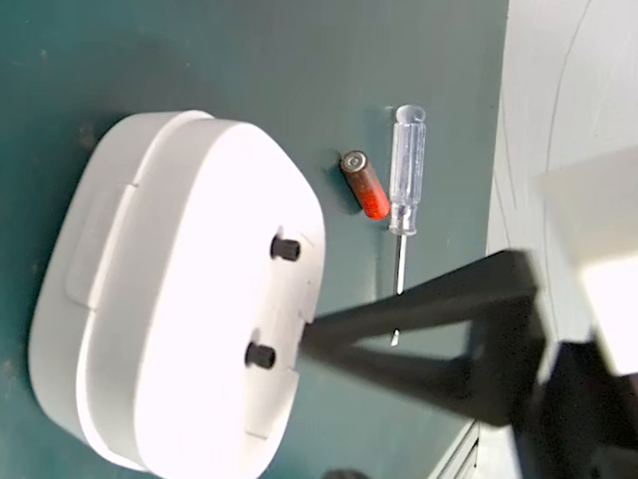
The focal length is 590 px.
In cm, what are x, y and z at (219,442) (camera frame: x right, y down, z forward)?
(-2.8, 5.2, 16.9)

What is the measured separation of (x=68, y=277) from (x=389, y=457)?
374 millimetres

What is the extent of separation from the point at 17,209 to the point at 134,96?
5.1cm

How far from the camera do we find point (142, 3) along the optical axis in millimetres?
159

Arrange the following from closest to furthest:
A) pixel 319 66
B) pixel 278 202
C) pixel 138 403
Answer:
pixel 138 403
pixel 278 202
pixel 319 66

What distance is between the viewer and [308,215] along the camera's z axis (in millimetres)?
201

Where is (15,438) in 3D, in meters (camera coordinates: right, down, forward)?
(-0.076, 0.049, 0.139)

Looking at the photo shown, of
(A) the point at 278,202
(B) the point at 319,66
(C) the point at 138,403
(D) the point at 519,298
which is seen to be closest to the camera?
(C) the point at 138,403

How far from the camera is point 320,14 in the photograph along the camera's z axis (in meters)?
0.273

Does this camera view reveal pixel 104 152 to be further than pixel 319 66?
No

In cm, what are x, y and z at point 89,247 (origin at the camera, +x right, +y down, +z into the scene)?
(-5.5, 0.3, 13.8)

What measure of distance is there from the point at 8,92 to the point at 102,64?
3.3 centimetres

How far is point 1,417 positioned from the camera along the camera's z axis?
13.4 centimetres

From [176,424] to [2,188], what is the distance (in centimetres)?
6.9

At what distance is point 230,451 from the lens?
0.574 feet

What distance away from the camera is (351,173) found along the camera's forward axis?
31.9cm

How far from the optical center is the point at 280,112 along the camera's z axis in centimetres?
25.0

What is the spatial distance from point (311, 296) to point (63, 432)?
0.300 ft

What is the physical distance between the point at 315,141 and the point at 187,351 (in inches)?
6.19

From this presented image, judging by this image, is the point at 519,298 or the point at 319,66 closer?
the point at 519,298

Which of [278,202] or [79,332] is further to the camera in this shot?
[278,202]

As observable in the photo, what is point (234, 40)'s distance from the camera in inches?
8.19

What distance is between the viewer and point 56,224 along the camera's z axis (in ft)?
0.460
